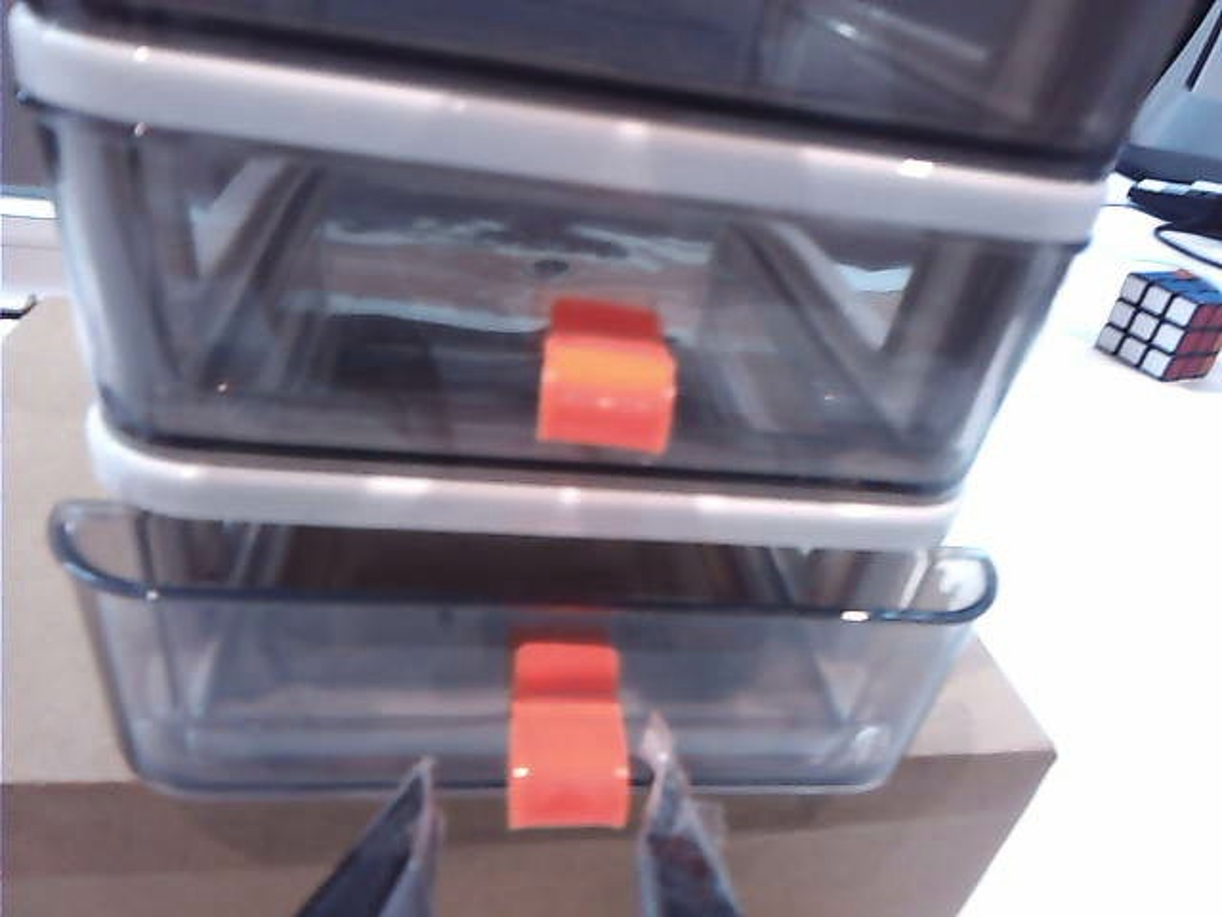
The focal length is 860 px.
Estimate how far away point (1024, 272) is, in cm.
11.9
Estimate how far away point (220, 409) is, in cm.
11.3
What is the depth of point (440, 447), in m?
0.121
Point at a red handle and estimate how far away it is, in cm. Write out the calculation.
Location: (568, 763)
Edge pixels: (568, 642), (568, 826)
Size in pixels = 826 - 642 = 184 px
True size ≈ 2.6 cm
Distance from the camera = focal length × true size / size in pixels = 860 × 2.6 / 184 = 12.2 cm
